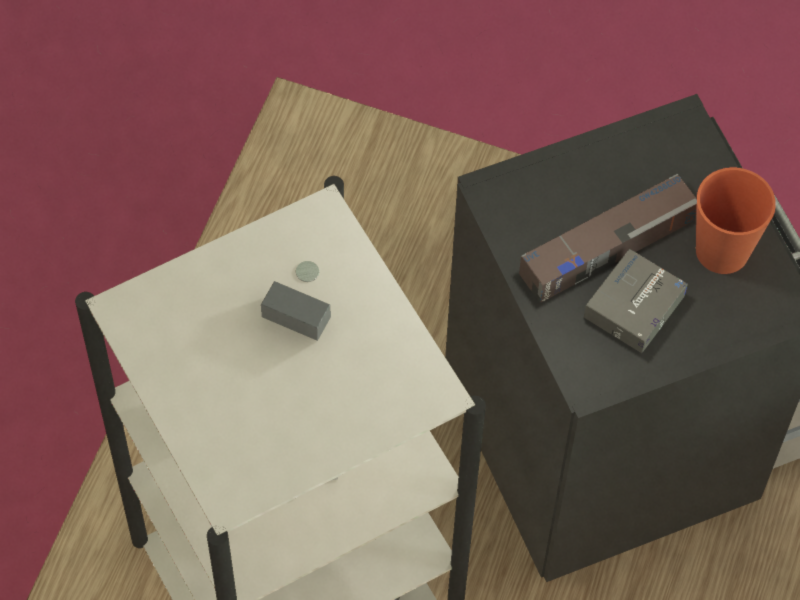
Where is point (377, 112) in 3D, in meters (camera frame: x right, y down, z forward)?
(-0.031, -0.255, 3.046)

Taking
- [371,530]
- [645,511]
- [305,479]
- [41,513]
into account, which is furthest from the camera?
[41,513]

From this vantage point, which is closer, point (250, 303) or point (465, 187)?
point (250, 303)

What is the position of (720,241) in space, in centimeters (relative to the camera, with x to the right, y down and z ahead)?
(33.3, -6.1, 233.0)

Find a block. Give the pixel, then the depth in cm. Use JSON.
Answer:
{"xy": [295, 310], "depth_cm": 216.9}

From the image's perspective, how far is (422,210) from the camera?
2.973 metres

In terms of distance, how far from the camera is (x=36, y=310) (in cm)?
377.2

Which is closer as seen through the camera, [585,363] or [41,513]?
[585,363]

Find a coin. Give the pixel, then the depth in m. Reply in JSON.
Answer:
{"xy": [307, 271], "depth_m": 2.220}

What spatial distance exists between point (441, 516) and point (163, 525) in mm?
396

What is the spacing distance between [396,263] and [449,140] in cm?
20.5

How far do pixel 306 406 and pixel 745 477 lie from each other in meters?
0.745

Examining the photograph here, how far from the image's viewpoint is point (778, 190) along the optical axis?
153.80 inches

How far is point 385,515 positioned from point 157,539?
20.09 inches

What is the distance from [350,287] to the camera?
7.263 feet

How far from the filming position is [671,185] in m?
2.409

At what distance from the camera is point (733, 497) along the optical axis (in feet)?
8.965

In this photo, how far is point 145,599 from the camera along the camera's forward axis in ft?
8.875

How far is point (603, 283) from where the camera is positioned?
2.363 metres
